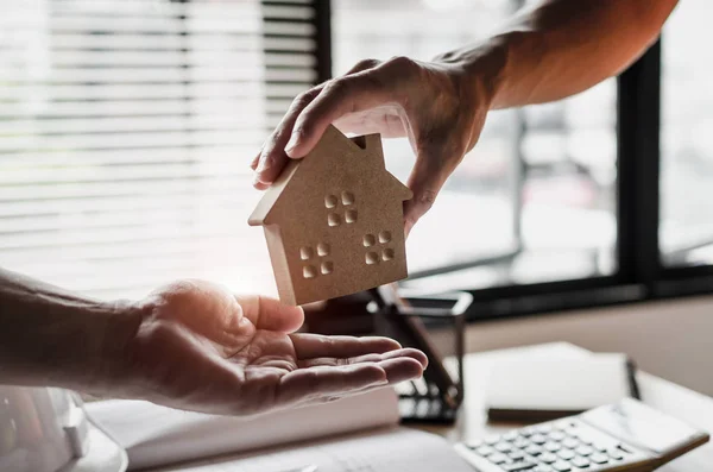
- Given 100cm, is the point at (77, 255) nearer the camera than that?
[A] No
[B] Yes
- [A] No
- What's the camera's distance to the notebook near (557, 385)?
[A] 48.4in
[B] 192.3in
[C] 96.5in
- [A] 48.4in
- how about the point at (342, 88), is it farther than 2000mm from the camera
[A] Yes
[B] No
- [B] No
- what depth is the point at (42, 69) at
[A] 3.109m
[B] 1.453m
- [B] 1.453m
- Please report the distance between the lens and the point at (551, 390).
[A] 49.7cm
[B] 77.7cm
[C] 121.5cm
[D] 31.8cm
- [C] 121.5cm
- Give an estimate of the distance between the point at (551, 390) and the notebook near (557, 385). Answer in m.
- 0.017m.
